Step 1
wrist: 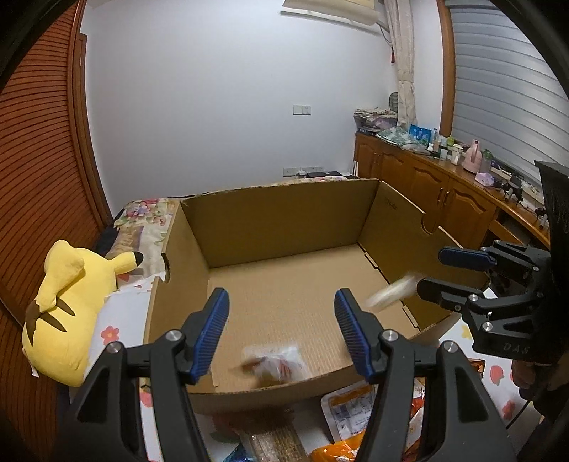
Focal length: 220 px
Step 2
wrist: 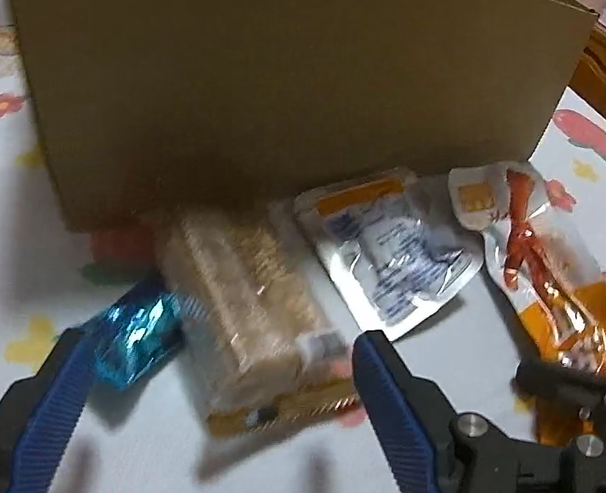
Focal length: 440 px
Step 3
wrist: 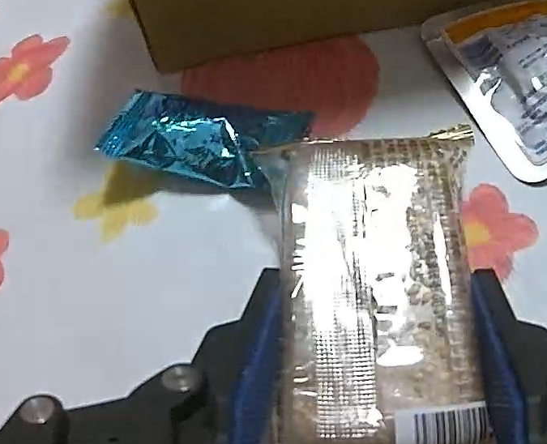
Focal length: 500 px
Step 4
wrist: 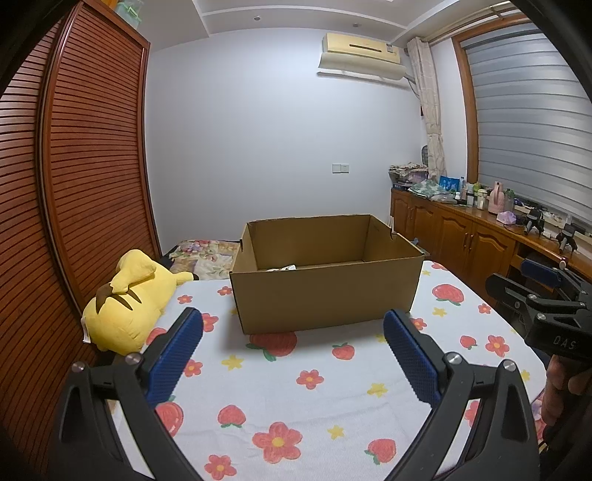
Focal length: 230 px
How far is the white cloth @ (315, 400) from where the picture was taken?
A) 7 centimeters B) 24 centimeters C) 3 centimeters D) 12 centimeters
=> B) 24 centimeters
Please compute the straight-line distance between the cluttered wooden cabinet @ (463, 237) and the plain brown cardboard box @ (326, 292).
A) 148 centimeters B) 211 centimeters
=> A) 148 centimeters
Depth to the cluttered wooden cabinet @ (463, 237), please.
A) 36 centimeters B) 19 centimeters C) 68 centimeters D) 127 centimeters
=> D) 127 centimeters
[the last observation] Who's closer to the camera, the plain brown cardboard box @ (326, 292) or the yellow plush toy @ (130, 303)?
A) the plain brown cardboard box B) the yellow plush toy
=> A) the plain brown cardboard box
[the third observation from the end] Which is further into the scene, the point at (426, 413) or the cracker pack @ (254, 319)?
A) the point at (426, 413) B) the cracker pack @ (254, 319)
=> B) the cracker pack @ (254, 319)
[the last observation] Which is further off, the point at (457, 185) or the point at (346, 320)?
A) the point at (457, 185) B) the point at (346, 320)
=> A) the point at (457, 185)
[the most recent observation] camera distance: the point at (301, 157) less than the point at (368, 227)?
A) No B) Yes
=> A) No
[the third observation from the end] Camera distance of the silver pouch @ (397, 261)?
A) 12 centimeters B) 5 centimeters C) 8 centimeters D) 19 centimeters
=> D) 19 centimeters
